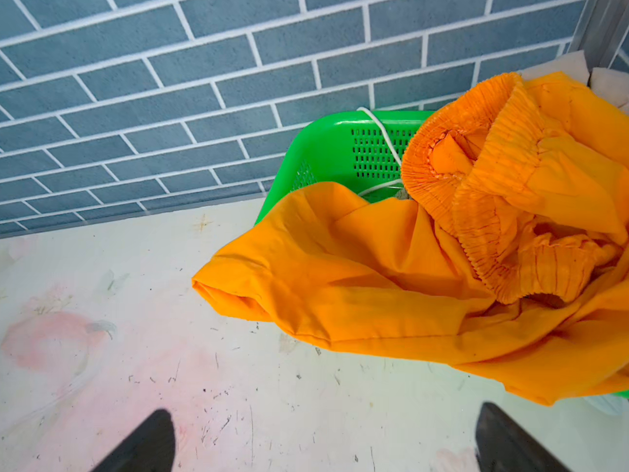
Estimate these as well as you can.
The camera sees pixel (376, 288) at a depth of 28.9 cm.
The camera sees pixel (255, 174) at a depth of 52.3 cm.
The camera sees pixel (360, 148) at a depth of 44.3 cm.
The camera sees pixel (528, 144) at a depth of 25.1 cm.
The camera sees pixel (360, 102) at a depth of 41.7 cm.
